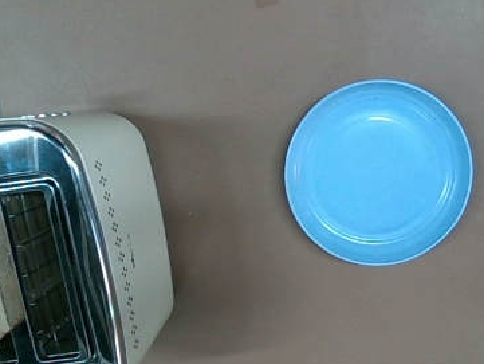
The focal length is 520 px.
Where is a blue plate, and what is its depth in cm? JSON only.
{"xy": [378, 165], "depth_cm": 56.5}
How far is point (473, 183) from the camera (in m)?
0.58
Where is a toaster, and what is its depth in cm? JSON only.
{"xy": [65, 179], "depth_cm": 39.2}
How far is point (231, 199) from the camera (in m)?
0.58
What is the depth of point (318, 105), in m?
0.54
